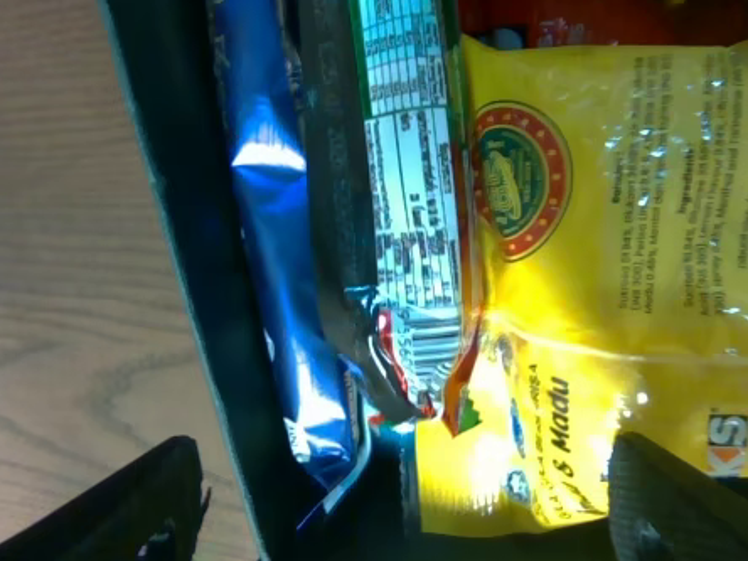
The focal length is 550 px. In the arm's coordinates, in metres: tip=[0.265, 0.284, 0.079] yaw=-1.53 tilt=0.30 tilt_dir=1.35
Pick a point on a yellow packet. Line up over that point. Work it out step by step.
Yellow packet: at (710, 203)
Going straight down, the gripper lands at: (482, 289)
Offset right in the picture ≈ 0.045 m
Offset up in the picture ≈ 0.047 m
Picture right, in the arm's axes = (cos(yaw), sin(yaw)) = (cos(-1.53), sin(-1.53)) = (0.041, -0.999)
Picture up, in the arm's axes = (-sin(yaw), cos(yaw)) = (0.999, 0.041)
Move = offset right * picture right + offset up * picture up = 0.045 * (0.041, -0.999) + 0.047 * (0.999, 0.041) = (0.049, -0.043) m
Goal = tip + move = (0.265, 0.284) + (0.049, -0.043) = (0.314, 0.241) m
Distance to move = sqrt(0.049^2 + (-0.043)^2) = 0.065 m
Already lined up (within 0.02 m)? 0.065 >= 0.02, so no
